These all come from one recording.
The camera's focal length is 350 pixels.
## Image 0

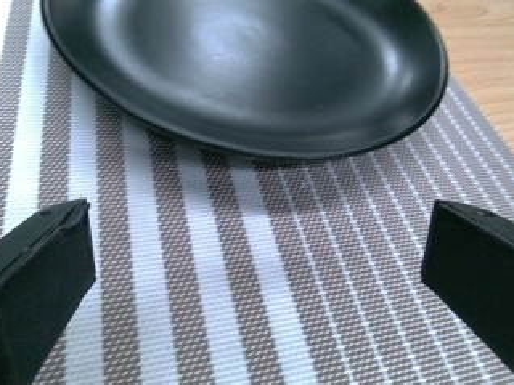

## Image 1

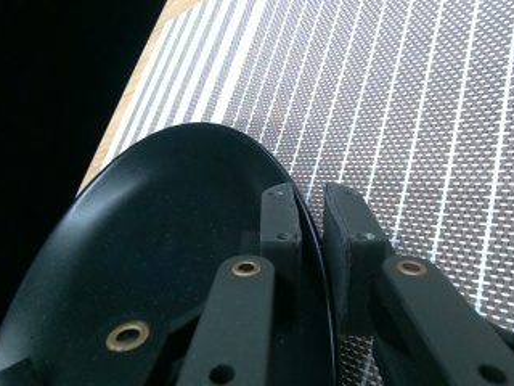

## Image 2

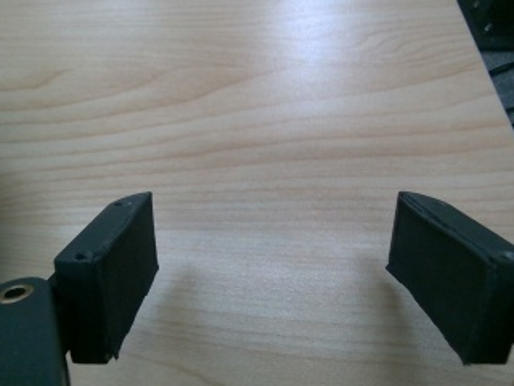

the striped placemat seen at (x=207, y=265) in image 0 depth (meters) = 0.132
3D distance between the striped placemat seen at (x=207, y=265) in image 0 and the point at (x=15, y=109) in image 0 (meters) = 0.113
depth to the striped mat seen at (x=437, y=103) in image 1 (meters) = 0.113
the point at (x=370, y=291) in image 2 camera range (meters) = 0.110
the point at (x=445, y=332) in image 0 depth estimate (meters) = 0.141
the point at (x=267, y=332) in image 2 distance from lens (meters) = 0.105
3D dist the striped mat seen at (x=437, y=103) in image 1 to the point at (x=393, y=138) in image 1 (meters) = 0.018
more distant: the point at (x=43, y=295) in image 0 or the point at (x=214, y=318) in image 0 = point at (x=214, y=318) in image 0
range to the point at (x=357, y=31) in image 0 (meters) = 0.224
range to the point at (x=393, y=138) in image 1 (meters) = 0.119
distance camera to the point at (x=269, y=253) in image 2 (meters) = 0.118
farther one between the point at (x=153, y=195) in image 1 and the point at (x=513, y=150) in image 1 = point at (x=153, y=195) in image 1
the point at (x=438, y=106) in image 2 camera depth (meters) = 0.148
